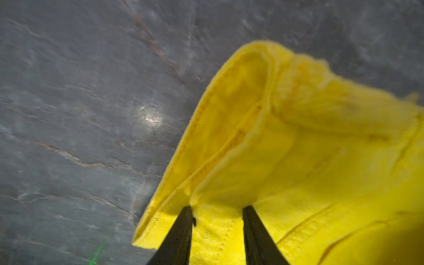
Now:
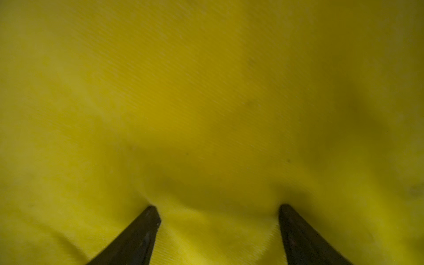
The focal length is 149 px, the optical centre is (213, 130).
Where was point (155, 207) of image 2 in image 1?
moved
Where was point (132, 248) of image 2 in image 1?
on the gripper
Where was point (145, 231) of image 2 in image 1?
on the gripper
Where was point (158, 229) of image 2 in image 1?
moved
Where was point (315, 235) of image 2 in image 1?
on the gripper
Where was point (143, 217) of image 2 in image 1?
on the gripper
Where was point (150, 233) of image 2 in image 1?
on the gripper
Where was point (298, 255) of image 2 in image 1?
on the gripper
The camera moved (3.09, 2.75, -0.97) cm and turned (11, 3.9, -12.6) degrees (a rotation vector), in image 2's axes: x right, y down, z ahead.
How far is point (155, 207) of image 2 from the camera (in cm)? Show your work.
Same point in image 1: it moved, so can't triangulate
Depth ≈ 9.1 cm
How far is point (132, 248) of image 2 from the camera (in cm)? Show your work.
Same point in image 1: it moves with the camera, so can't triangulate
Depth ≈ 6.9 cm
